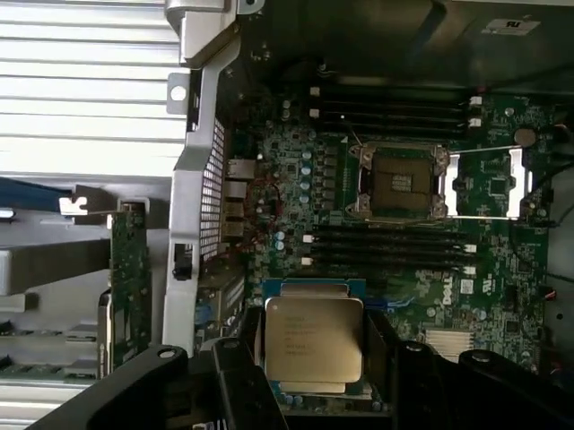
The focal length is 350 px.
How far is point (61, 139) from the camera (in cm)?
36.3
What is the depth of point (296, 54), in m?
0.289
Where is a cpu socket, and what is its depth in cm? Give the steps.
Position in the image: (401, 175)
Edges: (356, 181), (443, 184)
Size in the image = √((443 − 356)² + (184 − 181)²) = 87 px
Actual size ≈ 8.3 cm
Depth = focal length × actual size ÷ size in the image = 350 × 8.3 ÷ 87 = 33.4 cm
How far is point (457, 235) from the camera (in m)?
0.338
